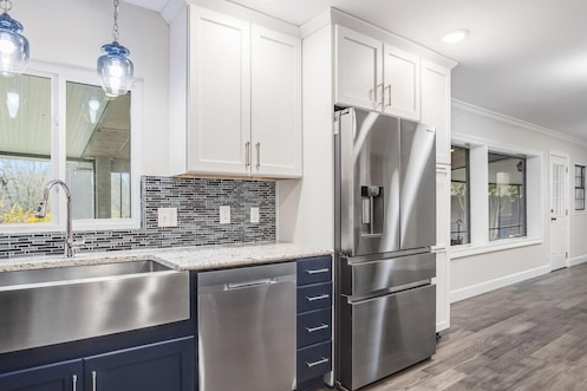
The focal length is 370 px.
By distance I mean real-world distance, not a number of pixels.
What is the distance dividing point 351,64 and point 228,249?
1.48m

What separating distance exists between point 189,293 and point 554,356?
9.68ft

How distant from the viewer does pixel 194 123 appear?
217cm

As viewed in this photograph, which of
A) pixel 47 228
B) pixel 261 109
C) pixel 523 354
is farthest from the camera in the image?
pixel 523 354

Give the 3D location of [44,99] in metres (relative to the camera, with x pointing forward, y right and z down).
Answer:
(2.10, -1.46, -0.56)

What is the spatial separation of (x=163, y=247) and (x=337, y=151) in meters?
1.29

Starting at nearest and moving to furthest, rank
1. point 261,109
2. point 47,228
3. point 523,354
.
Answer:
point 47,228, point 261,109, point 523,354

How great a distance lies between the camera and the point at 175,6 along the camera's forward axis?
2266 mm

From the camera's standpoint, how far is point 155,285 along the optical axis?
5.50 ft

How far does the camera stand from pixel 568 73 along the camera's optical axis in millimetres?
3677

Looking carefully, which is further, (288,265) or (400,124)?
(400,124)

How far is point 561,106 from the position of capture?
492 centimetres

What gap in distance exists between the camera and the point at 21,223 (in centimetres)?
198

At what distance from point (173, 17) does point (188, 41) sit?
34cm

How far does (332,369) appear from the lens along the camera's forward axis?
7.80 ft

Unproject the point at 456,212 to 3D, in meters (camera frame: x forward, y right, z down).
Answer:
(5.01, 2.16, 0.22)

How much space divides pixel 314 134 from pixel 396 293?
122cm

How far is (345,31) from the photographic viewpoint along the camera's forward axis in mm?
2492

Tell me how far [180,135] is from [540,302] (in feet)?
15.3

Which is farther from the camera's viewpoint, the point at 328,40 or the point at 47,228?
the point at 328,40

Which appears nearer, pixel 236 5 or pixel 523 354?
pixel 236 5

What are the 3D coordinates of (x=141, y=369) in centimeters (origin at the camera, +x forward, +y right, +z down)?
(165, -70, 80)

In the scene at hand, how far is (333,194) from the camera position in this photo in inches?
94.7
